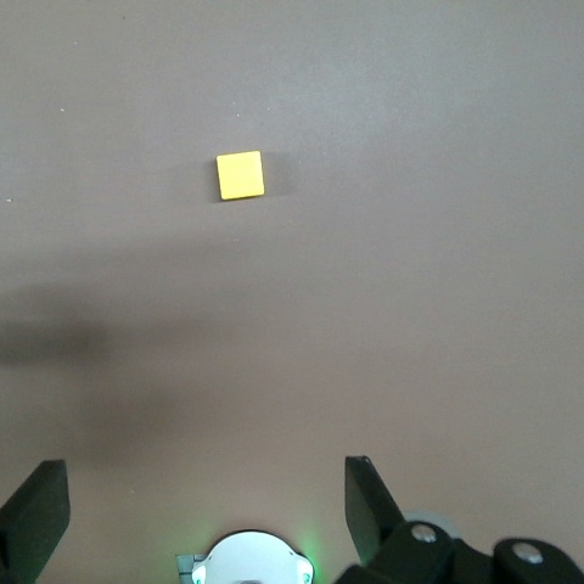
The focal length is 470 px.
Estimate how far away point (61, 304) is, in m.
0.64
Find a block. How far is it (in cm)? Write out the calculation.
Location: (241, 179)
Endpoints: (238, 154), (243, 197)
Apparent size = √((243 − 238)² + (197 − 154)²) = 43 px
Real size ≈ 5.1 cm
Depth = focal length × real size / apparent size = 470 × 5.1 / 43 = 55.7 cm
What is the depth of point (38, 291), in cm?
63.1
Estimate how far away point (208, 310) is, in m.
0.63
